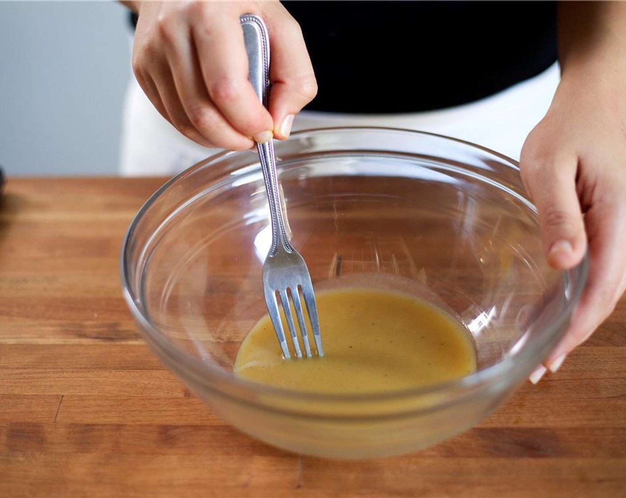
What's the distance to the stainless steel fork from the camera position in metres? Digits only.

0.570

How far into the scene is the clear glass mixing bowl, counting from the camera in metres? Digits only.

0.624

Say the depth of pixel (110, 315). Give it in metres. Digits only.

0.600

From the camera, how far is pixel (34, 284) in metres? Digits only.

0.630

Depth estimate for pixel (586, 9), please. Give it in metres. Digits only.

0.640

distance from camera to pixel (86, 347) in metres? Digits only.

0.579

